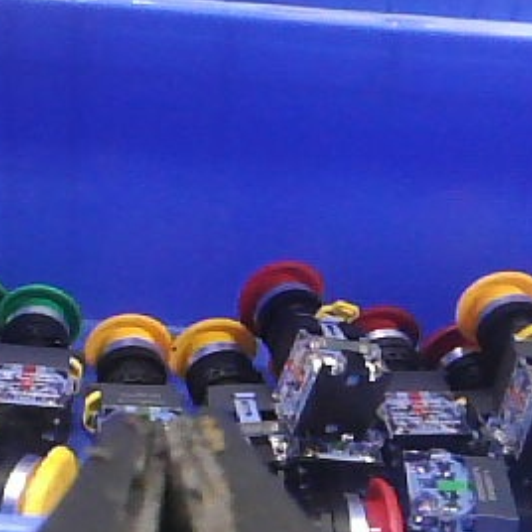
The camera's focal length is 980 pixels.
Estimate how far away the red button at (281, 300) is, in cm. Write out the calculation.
Physical size ≈ 3.9 cm
Edge pixels: (256, 337), (308, 264)
Apparent size = √((308 - 256)² + (337 - 264)²) = 90 px
Depth = focal length · physical size / apparent size = 980 · 3.9 / 90 = 42.5 cm
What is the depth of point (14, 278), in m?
0.47
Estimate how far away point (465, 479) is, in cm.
37.0
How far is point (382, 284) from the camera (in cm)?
46.7
